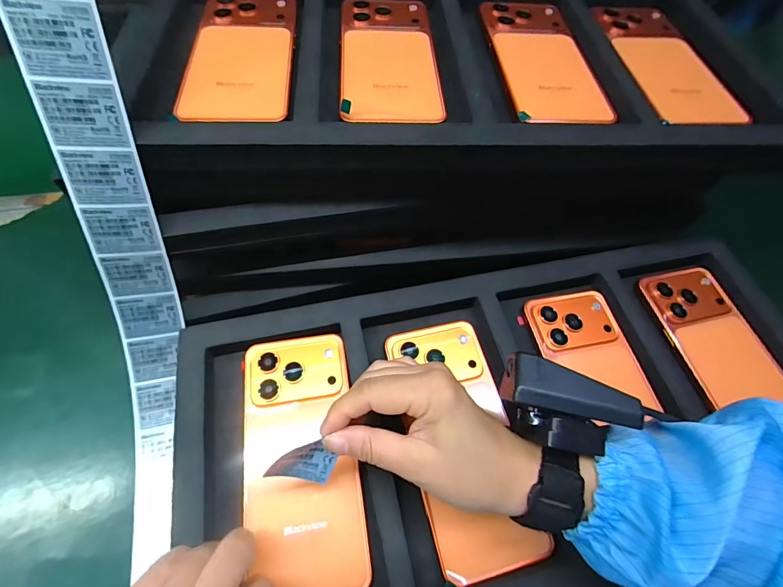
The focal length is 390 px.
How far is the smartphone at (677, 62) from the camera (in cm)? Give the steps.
Edges: (592, 8), (751, 121)
Physical size parallel to the image plane ≈ 16.2 cm
Apparent size = √((751 − 592)² + (121 − 8)²) = 195 px
Depth = focal length × physical size ÷ apparent size = 390 × 16.2 ÷ 195 = 32.4 cm
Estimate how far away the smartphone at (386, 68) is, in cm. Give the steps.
Edges: (392, 0), (392, 123)
Physical size parallel to the image plane ≈ 9.7 cm
Apparent size = 123 − 0 = 123 px
Depth = focal length × physical size ÷ apparent size = 390 × 9.7 ÷ 123 = 30.8 cm
